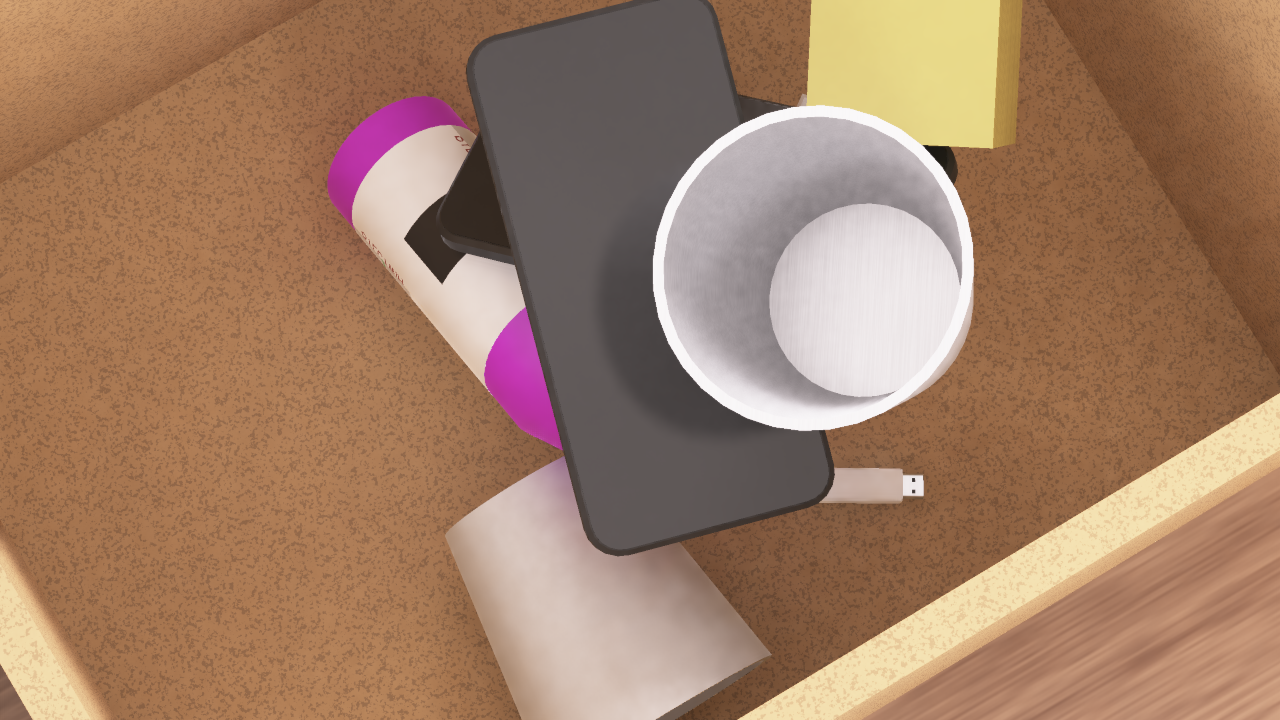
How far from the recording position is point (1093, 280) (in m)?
1.341

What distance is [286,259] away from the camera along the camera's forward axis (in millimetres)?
1330

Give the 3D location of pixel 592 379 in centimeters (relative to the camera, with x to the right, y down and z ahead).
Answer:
(-1.4, 0.6, 121.1)

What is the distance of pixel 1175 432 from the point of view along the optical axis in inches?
52.53

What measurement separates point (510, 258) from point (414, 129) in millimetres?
66

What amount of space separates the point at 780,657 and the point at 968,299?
0.775ft

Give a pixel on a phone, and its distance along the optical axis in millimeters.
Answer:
[585, 267], 1212 millimeters

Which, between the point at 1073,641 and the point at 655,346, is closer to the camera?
the point at 655,346

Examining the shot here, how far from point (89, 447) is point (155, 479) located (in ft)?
0.076

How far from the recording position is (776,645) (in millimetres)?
1317

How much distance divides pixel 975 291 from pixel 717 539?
0.380ft

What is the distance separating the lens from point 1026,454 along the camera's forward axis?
4.366 feet

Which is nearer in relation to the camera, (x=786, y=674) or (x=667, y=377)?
(x=667, y=377)

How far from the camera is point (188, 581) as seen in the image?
1312 millimetres

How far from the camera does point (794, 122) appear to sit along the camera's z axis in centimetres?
113.2

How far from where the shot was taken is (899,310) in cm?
119.3

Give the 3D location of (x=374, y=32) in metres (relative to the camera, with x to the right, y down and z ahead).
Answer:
(-0.086, -0.106, 1.344)

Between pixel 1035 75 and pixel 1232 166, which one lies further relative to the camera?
pixel 1035 75
